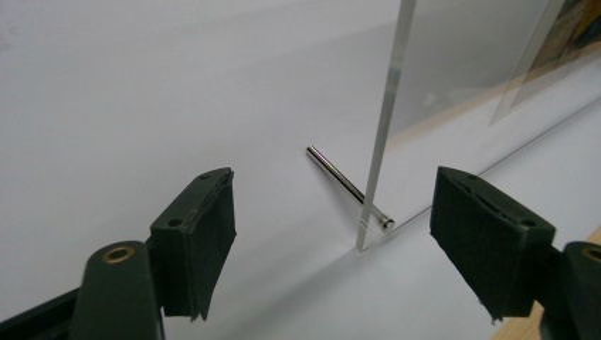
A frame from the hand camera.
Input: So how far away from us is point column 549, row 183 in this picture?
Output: 196 mm
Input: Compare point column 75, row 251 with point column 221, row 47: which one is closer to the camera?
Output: point column 75, row 251
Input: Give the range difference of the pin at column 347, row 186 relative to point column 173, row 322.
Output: 44 mm
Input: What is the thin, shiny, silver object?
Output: It is a slim metal rod or pin with a wider end.
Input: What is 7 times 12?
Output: It is 84.
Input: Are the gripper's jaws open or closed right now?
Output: They are open.
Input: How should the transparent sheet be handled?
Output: Hold it gently by its faces near the edge so it doesn't get scratched or cracked.
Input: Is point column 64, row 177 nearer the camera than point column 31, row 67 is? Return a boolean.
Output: true
